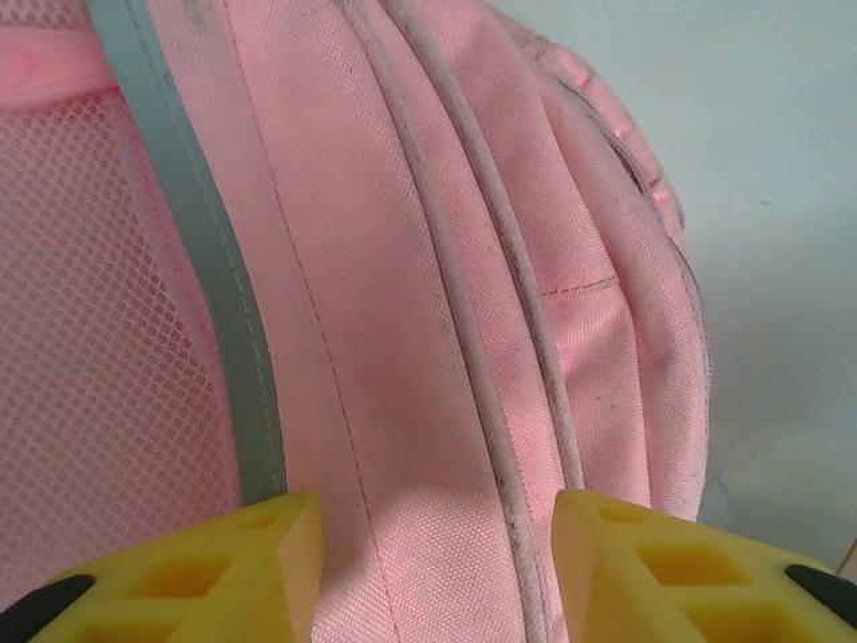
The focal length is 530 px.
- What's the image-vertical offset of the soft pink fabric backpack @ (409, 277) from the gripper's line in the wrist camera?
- Up: 0.033 m.
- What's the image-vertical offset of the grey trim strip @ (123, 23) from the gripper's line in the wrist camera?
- Up: 0.079 m.
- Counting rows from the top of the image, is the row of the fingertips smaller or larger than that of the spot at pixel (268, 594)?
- Smaller.
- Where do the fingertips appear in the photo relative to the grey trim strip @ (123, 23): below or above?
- Below.
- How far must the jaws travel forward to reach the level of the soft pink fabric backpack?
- 0.032 m.
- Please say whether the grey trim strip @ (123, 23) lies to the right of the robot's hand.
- No.
